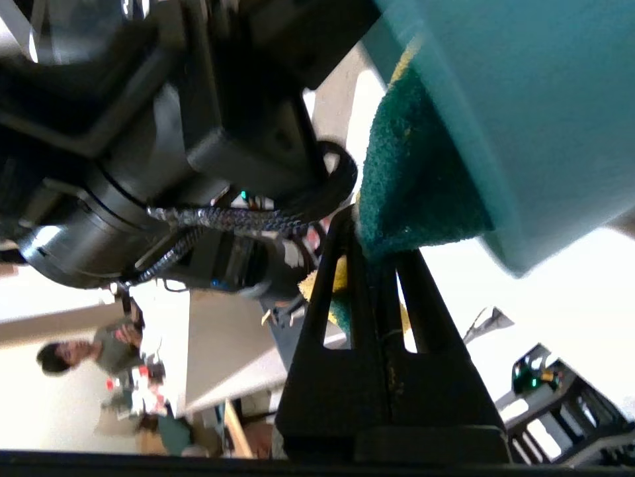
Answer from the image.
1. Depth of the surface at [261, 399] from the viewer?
I'd say 207.5 centimeters.
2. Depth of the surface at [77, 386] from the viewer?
I'd say 329.1 centimeters.
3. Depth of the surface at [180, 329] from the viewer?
I'd say 149.0 centimeters.
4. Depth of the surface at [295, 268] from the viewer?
I'd say 55.0 centimeters.
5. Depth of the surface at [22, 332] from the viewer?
I'd say 311.7 centimeters.
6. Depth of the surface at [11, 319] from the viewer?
I'd say 321.2 centimeters.
